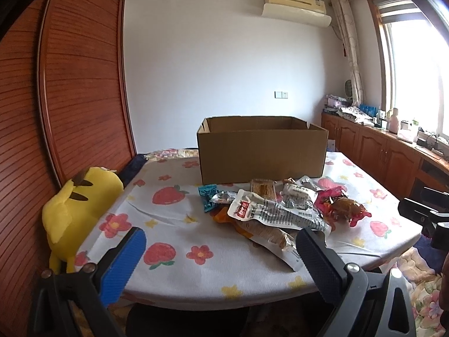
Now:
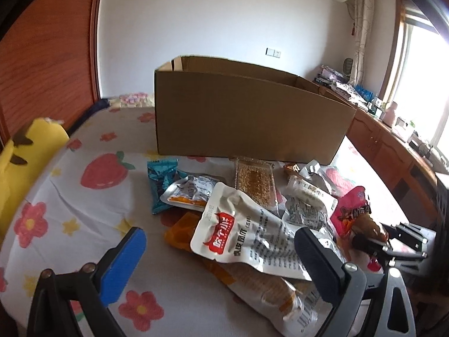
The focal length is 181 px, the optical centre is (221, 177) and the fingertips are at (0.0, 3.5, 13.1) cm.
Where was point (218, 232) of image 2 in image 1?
[241, 208]
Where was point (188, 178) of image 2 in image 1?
[223, 192]
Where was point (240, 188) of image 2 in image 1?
[253, 192]
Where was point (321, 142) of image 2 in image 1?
[309, 162]
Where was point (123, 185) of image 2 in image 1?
[184, 201]
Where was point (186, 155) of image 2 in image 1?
[221, 183]
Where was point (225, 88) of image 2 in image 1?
[237, 140]
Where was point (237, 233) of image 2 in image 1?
[251, 209]
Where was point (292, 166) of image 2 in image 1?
[287, 179]
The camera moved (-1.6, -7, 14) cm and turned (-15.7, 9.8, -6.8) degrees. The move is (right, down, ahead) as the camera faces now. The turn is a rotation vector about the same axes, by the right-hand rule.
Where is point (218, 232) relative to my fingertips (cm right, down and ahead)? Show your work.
Same point in image 1: (241, 208)
Lens distortion: small
With the camera's turn undone = (241, 208) rotated by (15.7, -9.8, 6.8) degrees = (209, 158)
Parallax in y = 158 − 232 = -74 px
Pixels from centre = 158 − 177 = -19 px
Depth = (focal length × move down − pixels from centre × move ahead) / parallax = (181 × (-7) − (-19) × 14) / (-74) = (-1267 − (-266)) / (-74) = -1001 / (-74) = 13.5 cm
Right of the camera ≈ -0.3 cm
Down from the camera ≈ 4.3 cm
Offset = (right, down, depth) − fingertips = (-0.3, 4.3, 13.5) − (0.0, 3.5, 13.1) = (-0.3, 0.8, 0.4) cm
If I closed now, would that point be between the fingertips? yes
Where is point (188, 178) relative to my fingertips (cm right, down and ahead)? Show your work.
Same point in image 1: (223, 192)
Lens distortion: small
With the camera's turn undone = (223, 192) rotated by (15.7, -9.8, 6.8) degrees = (193, 140)
Parallax in y = 140 − 178 = -38 px
Pixels from centre = 140 − 177 = -37 px
Depth = (focal length × move down − pixels from centre × move ahead) / parallax = (181 × (-7) − (-37) × 14) / (-38) = (-1267 − (-518)) / (-38) = -749 / (-38) = 19.7 cm
Right of the camera = (x − centre x) × depth / focal length = (188 − 221) × 19.7 / 181 = -3.6 cm
Down from the camera = (y − centre y) × depth / focal length = (178 − 177) × 19.7 / 181 = 0.1 cm
Offset = (right, down, depth) − fingertips = (-3.6, 0.1, 19.7) − (0.0, 3.5, 13.1) = (-3.6, -3.4, 6.6) cm
If I closed now, would that point be between the fingertips? no
